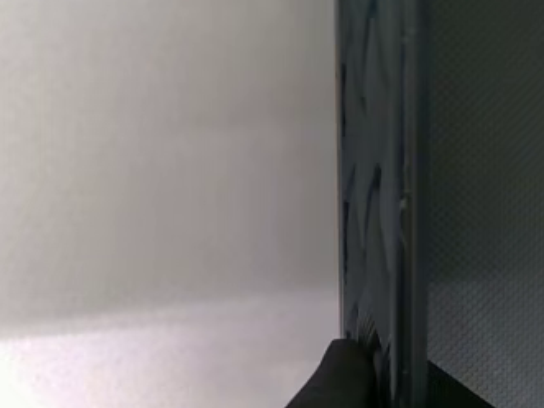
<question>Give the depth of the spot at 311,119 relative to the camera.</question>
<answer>11.5 centimetres</answer>
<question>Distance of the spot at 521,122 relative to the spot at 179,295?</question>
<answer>7.1 centimetres</answer>
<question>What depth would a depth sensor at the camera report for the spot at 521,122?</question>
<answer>12.0 centimetres</answer>
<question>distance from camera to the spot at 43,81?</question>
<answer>11.1 centimetres</answer>
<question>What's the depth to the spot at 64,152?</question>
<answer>11.2 centimetres</answer>
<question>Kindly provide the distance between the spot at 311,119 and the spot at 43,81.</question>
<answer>4.5 centimetres</answer>
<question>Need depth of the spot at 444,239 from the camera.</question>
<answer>12.1 centimetres</answer>
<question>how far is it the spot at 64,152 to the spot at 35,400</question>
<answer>4.5 centimetres</answer>
